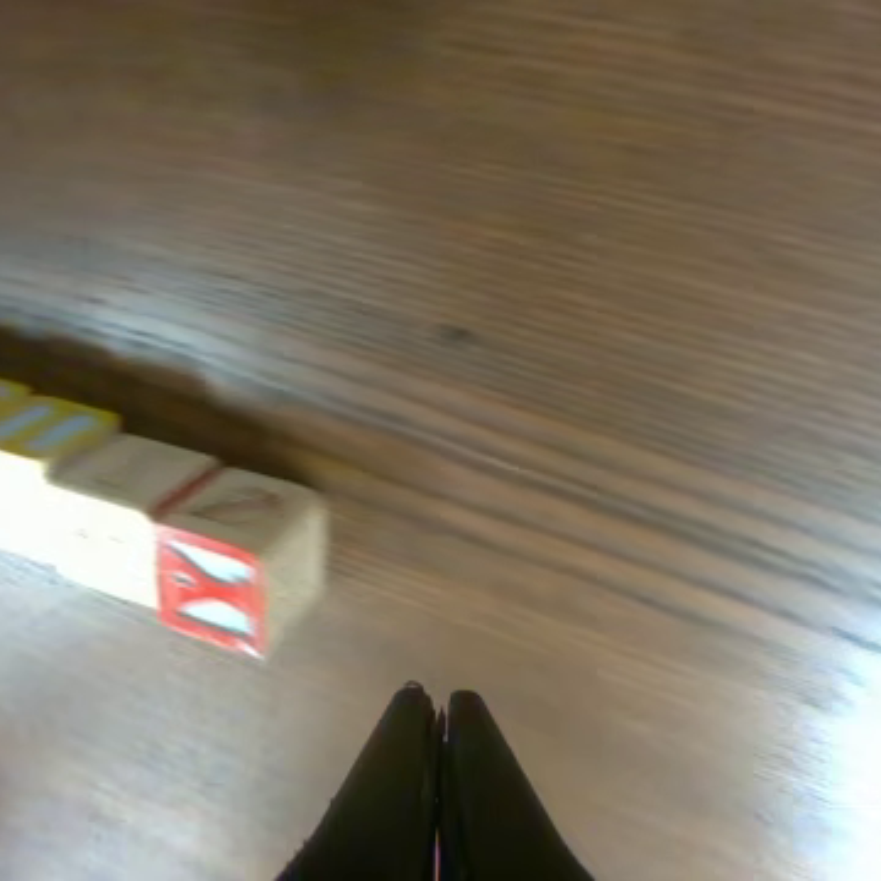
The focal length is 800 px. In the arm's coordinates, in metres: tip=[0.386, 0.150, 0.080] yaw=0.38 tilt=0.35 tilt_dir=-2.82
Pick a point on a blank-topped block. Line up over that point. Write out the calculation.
Blank-topped block: at (241, 534)
Going straight down, the gripper lands at: (577, 450)
Error right in the image ≈ -0.069 m
Error up in the image ≈ -0.021 m
Image right, in the arm's axes = (cos(yaw), sin(yaw)) = (cos(0.38), sin(0.38)) = (0.929, 0.371)
Image up, in the arm's axes = (-sin(yaw), cos(yaw)) = (-0.371, 0.929)
Move = error right * image right + error up * image up = -0.069 * (0.929, 0.371) + (-0.021) * (-0.371, 0.929) = (-0.056, -0.045) m
New position = tip + move = (0.386, 0.150) + (-0.056, -0.045) = (0.330, 0.105) m
Distance to move = sqrt((-0.056)^2 + (-0.045)^2) = 0.072 m
Lined up already (within 0.02 m)? 0.072 >= 0.02, so no
